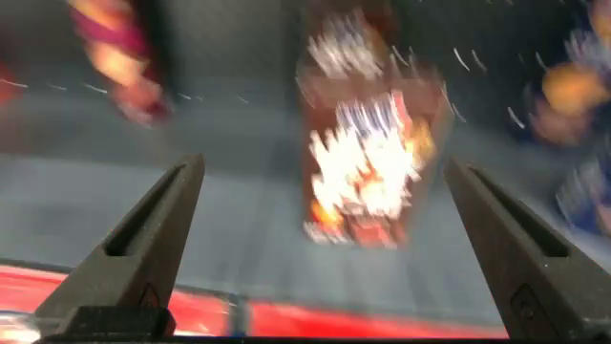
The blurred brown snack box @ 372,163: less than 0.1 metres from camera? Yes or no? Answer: no
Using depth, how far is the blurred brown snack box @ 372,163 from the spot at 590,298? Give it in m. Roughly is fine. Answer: 0.17 metres
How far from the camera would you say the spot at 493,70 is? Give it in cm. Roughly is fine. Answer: 38 centimetres
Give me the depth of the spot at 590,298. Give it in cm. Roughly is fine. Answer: 7 centimetres
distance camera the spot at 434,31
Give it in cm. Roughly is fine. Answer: 37 centimetres
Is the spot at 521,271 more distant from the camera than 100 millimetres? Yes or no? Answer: no
